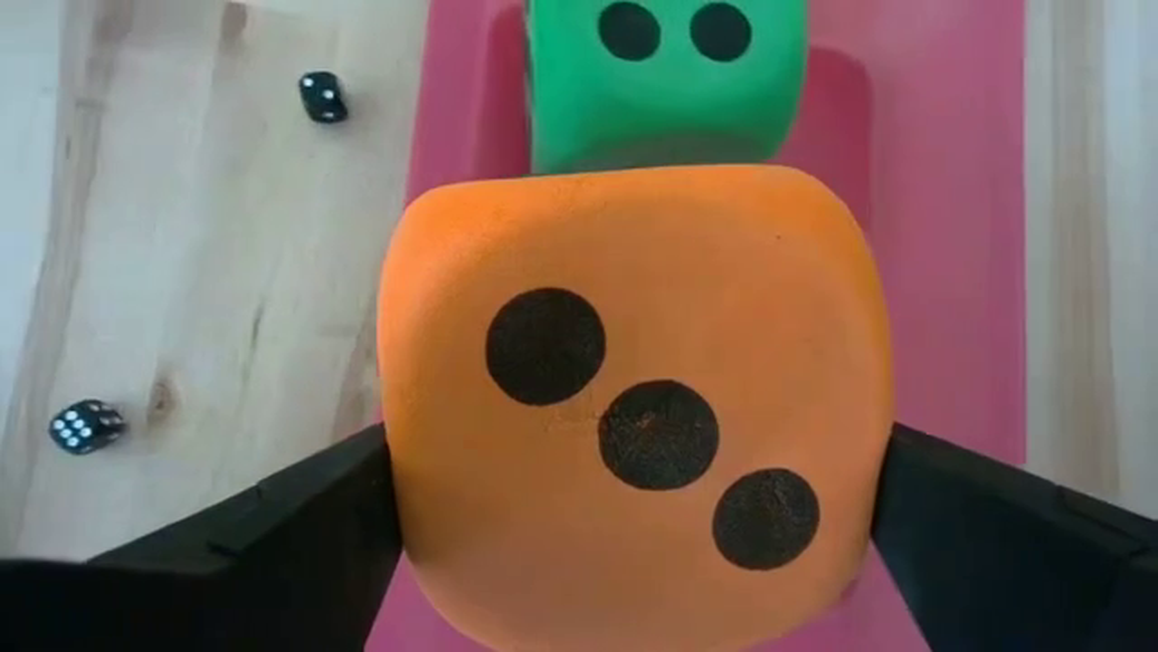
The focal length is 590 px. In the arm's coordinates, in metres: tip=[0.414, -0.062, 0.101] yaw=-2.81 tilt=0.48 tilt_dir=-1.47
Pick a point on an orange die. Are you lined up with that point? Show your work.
Orange die: pixel (634, 326)
Going straight down, the gripper lands at: (638, 433)
Error right in the image ≈ -0.006 m
Error up in the image ≈ 0.016 m
Image right, in the arm's axes = (cos(yaw), sin(yaw)) = (cos(-2.81), sin(-2.81)) = (-0.946, -0.326)
Image up, in the arm's axes = (-sin(yaw), cos(yaw)) = (0.326, -0.946)
Move = error right × image right + error up × image up = -0.006 × (-0.946, -0.326) + 0.016 × (0.326, -0.946) = (0.011, -0.013) m
New position = tip + move = (0.414, -0.062) + (0.011, -0.013) = (0.425, -0.075) m
Length of the move = √(0.011² + (-0.013)²) = 0.017 m
Lined up (within 0.02 m)? 0.017 < 0.02, so yes
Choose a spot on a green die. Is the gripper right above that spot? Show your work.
Green die: pixel (664, 84)
Going straight down, the gripper lands at: (638, 433)
Error right in the image ≈ 0.016 m
Error up in the image ≈ 0.090 m
Image right, in the arm's axes = (cos(yaw), sin(yaw)) = (cos(-2.81), sin(-2.81)) = (-0.946, -0.326)
Image up, in the arm's axes = (-sin(yaw), cos(yaw)) = (0.326, -0.946)
Move = error right × image right + error up × image up = 0.016 × (-0.946, -0.326) + 0.090 × (0.326, -0.946) = (0.014, -0.090) m
New position = tip + move = (0.414, -0.062) + (0.014, -0.090) = (0.428, -0.152) m
Length of the move = √(0.014² + (-0.090)²) = 0.091 m
Lined up (within 0.02 m)? 0.091 ≥ 0.02, so no
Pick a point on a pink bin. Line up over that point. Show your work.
Pink bin: pixel (907, 134)
Going straight down, the gripper lands at: (638, 433)
Error right in the image ≈ 0.139 m
Error up in the image ≈ 0.116 m
Image right, in the arm's axes = (cos(yaw), sin(yaw)) = (cos(-2.81), sin(-2.81)) = (-0.946, -0.326)
Image up, in the arm's axes = (-sin(yaw), cos(yaw)) = (0.326, -0.946)
Move = error right × image right + error up × image up = 0.139 × (-0.946, -0.326) + 0.116 × (0.326, -0.946) = (-0.094, -0.155) m
New position = tip + move = (0.414, -0.062) + (-0.094, -0.155) = (0.320, -0.217) m
Length of the move = √((-0.094)² + (-0.155)²) = 0.181 m
Lined up already (within 0.02 m)? 0.181 ≥ 0.02, so no
